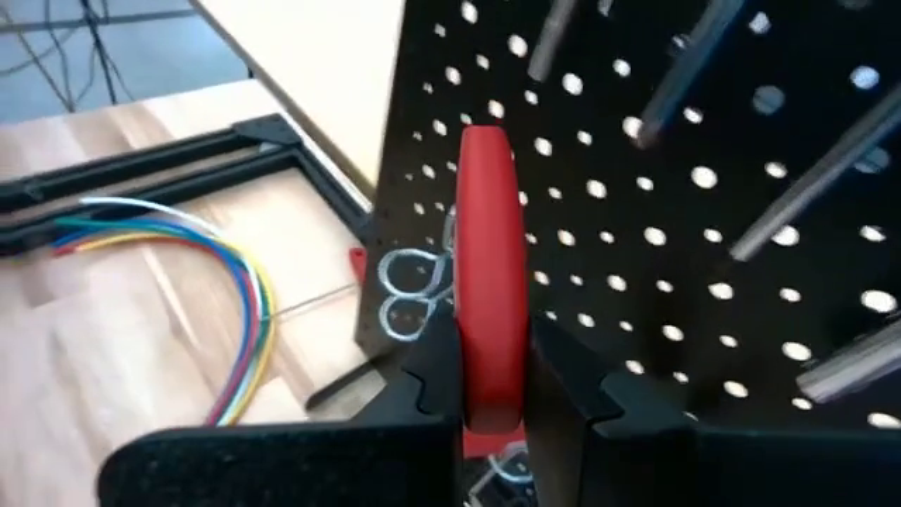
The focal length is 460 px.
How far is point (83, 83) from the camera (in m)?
1.595
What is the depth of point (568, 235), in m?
0.174
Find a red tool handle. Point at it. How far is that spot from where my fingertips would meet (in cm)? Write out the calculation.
Where the fingertips would meet: pixel (500, 332), depth ≈ 10.9 cm
Red tool handle: pixel (489, 240), depth ≈ 9.8 cm
Ahead = object depth − fingertip depth = 9.8 − 10.9 = -1.1 cm
Right of the fingertips ≈ -0.4 cm
Down from the fingertips ≈ -2.2 cm
Total distance = √(ahead² + right² + down²) = √((-1.1)² + (-0.4)² + (-2.2)²) = 2.5 cm
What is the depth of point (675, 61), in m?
0.121
